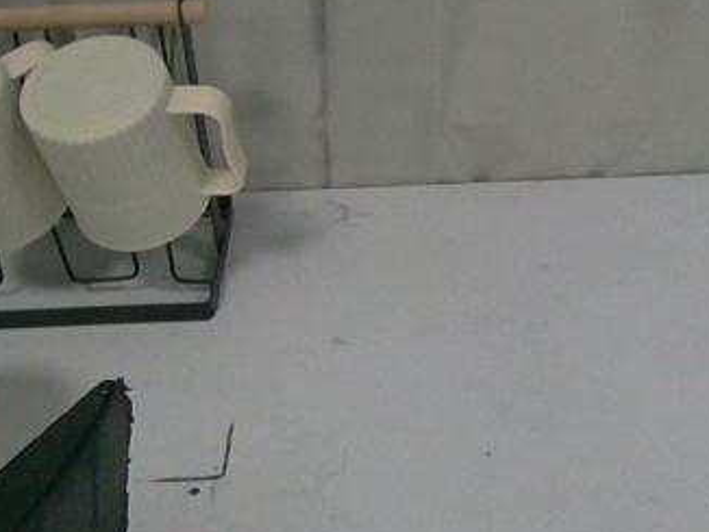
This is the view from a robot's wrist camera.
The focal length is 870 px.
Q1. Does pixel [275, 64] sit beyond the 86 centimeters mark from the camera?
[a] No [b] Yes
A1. [a]

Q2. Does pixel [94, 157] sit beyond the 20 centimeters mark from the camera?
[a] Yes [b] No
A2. [a]

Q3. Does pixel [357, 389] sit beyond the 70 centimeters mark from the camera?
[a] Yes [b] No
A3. [b]

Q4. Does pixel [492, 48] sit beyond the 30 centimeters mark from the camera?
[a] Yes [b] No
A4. [a]

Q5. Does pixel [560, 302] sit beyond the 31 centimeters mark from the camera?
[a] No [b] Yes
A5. [b]

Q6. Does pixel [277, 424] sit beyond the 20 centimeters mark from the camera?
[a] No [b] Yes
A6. [b]

